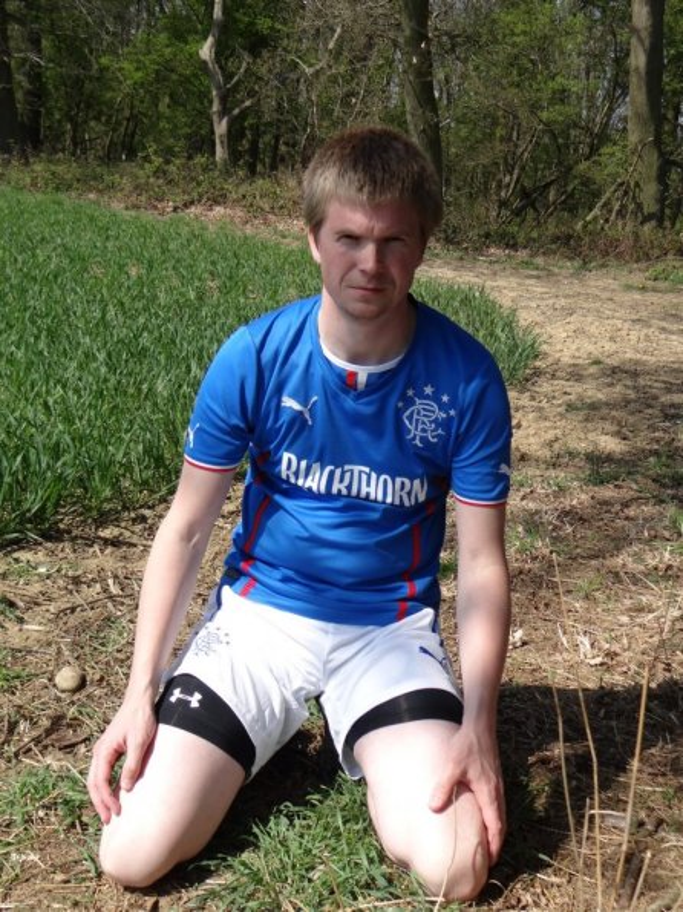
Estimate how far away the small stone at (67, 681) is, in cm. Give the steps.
Edge pixels: (53, 679), (85, 679)
Real span ≈ 7.4 cm
Span in the image = 85 - 53 = 32 px
Focal length ≈ 1070 px
Distance from the camera = focal length * real span / span in the image = 1070 * 7.4 / 32 = 247.4 cm
